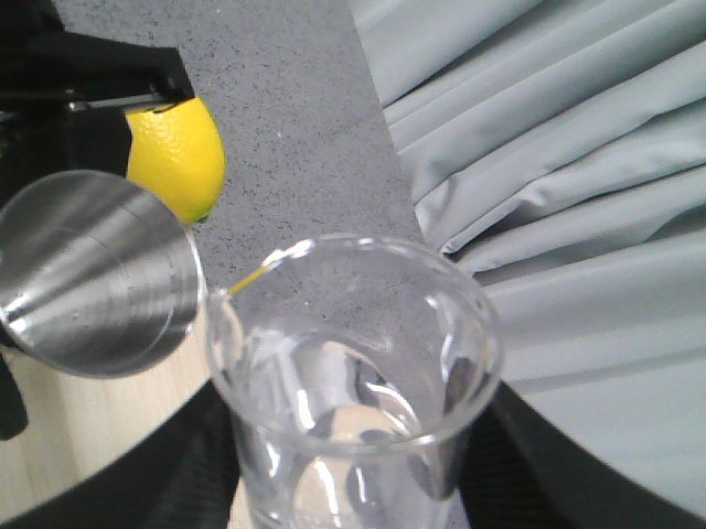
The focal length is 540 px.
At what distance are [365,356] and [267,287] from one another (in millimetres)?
42

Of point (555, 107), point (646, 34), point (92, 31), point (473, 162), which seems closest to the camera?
point (92, 31)

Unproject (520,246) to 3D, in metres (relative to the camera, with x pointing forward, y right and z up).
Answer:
(0.541, 0.163, 0.006)

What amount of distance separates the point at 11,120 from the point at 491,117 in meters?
0.473

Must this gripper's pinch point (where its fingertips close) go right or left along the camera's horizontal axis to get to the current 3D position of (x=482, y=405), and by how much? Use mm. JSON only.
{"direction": "right", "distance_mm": 21}

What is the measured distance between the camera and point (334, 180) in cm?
51.1

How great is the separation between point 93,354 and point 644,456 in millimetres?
539

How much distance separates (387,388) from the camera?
14.0 centimetres

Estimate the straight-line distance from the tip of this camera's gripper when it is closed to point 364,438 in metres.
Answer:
0.019

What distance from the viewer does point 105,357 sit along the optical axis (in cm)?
12.5

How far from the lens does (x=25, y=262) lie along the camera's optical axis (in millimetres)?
121

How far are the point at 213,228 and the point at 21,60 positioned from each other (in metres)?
0.242

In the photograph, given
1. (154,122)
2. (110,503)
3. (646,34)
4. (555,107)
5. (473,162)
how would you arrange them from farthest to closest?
(473,162) → (555,107) → (646,34) → (154,122) → (110,503)

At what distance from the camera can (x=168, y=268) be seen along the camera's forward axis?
133mm

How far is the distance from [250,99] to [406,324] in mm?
367

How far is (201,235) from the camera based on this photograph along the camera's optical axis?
14.39 inches

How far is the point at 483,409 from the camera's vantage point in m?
0.093

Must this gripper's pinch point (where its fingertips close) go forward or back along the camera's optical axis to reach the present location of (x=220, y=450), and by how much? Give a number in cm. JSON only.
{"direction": "back", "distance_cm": 2.8}

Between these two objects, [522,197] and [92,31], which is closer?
[92,31]

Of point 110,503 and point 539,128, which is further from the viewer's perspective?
point 539,128

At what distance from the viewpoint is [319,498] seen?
0.344 ft

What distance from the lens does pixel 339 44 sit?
593mm

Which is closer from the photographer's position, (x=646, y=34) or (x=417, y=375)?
(x=417, y=375)

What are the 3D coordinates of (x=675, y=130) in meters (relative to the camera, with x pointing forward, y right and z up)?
(0.459, 0.268, 0.103)

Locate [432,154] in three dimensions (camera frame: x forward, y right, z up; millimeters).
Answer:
(594, 84, 108)

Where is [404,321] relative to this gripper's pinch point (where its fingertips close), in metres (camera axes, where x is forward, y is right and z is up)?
(0.009, 0.010, 0.016)

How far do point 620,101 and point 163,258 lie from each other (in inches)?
18.01
